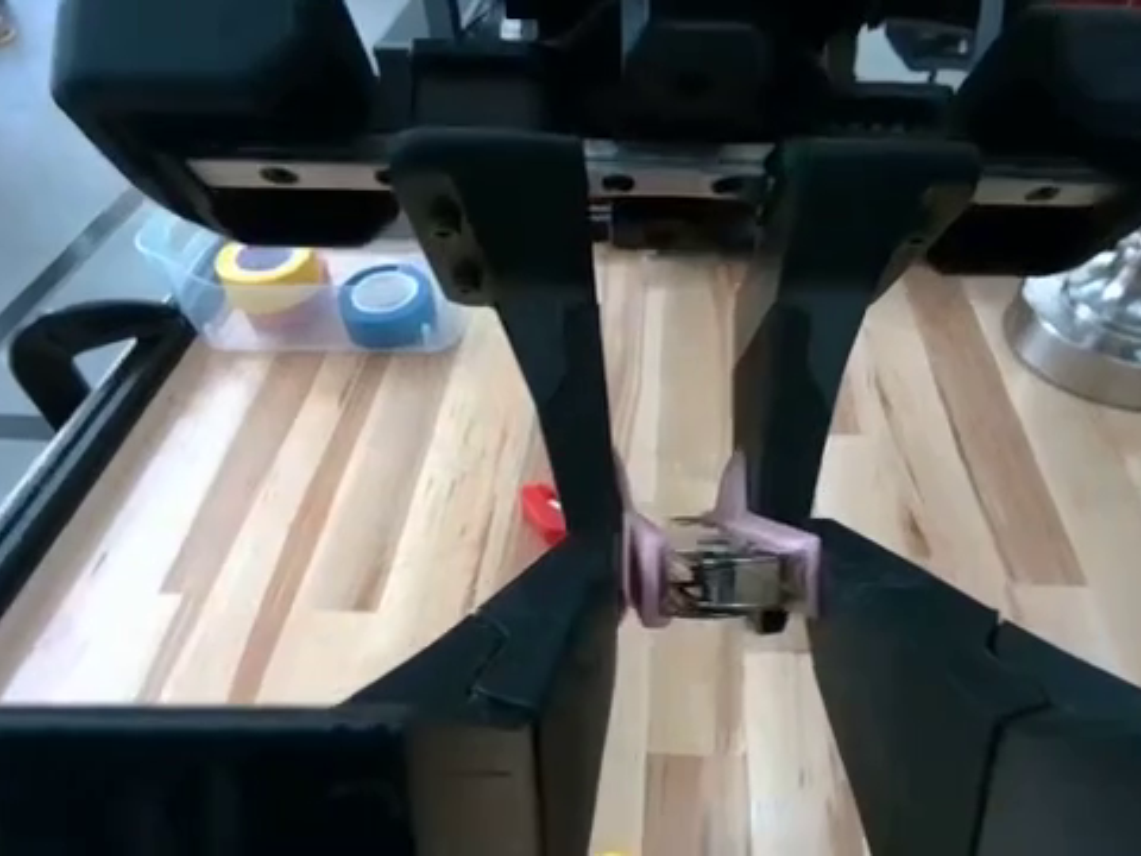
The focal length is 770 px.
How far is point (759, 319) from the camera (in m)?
0.135
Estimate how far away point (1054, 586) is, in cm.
39.0
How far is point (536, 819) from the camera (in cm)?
6.0
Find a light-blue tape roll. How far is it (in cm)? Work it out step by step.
Pixel: (386, 293)
Opposite edges: (341, 306), (433, 306)
Size in the image = 433 - 341 = 92 px
Actual size ≈ 5.9 cm
Depth = focal length * actual size / size in the image = 770 * 5.9 / 92 = 49.4 cm
